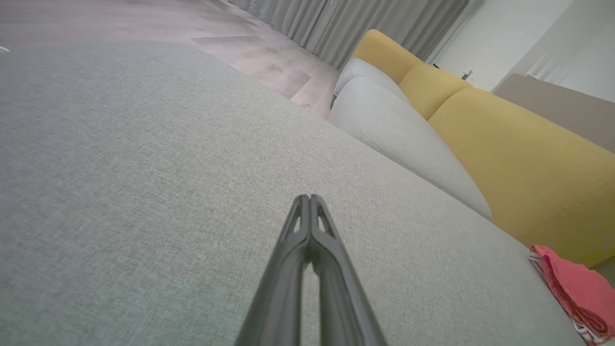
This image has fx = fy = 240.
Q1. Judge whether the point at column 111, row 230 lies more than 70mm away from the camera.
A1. yes

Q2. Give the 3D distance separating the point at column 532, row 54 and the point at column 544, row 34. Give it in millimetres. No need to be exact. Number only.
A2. 124

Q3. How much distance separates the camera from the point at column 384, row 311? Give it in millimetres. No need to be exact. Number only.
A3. 189

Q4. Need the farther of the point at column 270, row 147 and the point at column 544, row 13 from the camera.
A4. point at column 544, row 13

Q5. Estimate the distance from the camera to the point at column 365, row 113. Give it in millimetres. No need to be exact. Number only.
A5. 796

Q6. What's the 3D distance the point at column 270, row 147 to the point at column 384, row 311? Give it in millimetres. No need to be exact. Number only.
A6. 195

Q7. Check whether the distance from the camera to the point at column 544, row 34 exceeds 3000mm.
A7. no

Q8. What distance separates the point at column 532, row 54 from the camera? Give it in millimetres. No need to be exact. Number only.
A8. 1447

